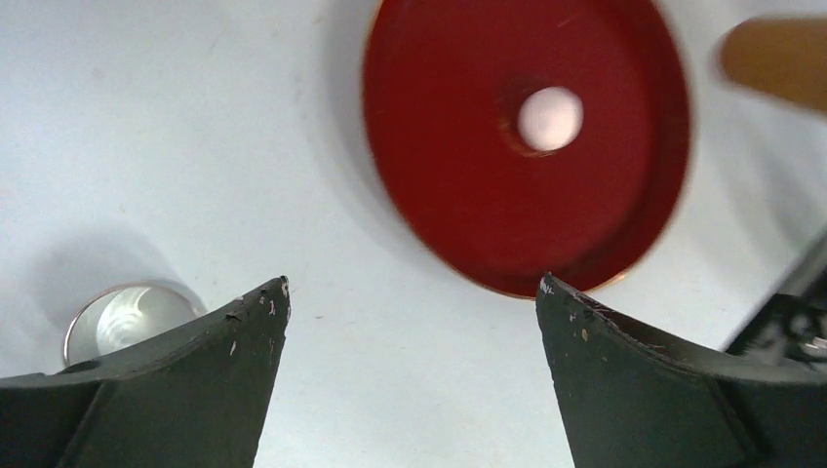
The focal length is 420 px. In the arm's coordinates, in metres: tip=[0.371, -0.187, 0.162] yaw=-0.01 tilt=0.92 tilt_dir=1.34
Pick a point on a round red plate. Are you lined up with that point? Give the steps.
Round red plate: at (521, 214)
Spot straight below the gripper: (353, 264)
Gap right in the picture ≈ 0.138 m
Gap up in the picture ≈ 0.039 m
Picture right, in the arm's axes = (cos(yaw), sin(yaw)) = (cos(-0.01), sin(-0.01)) = (1.000, -0.010)
Picture up, in the arm's axes = (-sin(yaw), cos(yaw)) = (0.010, 1.000)
Move = gap right × picture right + gap up × picture up = 0.138 × (1.000, -0.010) + 0.039 × (0.010, 1.000) = (0.138, 0.038) m
New position = tip + move = (0.371, -0.187) + (0.138, 0.038) = (0.509, -0.149) m
Distance to move = √(0.138² + 0.038²) = 0.143 m
Lined up (within 0.02 m)? 0.143 ≥ 0.02, so no
